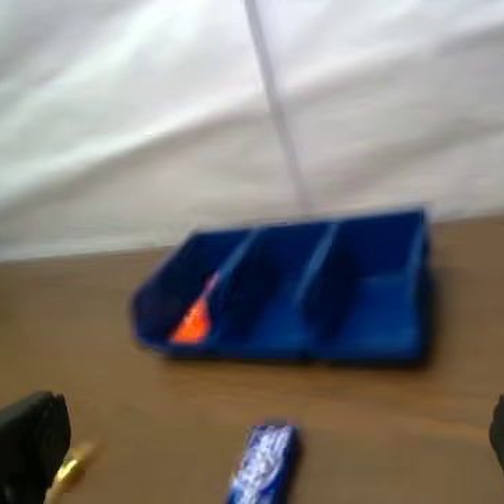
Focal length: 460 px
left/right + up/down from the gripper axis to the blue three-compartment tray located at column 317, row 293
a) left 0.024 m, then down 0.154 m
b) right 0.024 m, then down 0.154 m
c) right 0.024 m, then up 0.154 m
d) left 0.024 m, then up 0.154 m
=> b
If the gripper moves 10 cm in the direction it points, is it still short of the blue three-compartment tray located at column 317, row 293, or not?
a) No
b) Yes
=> b
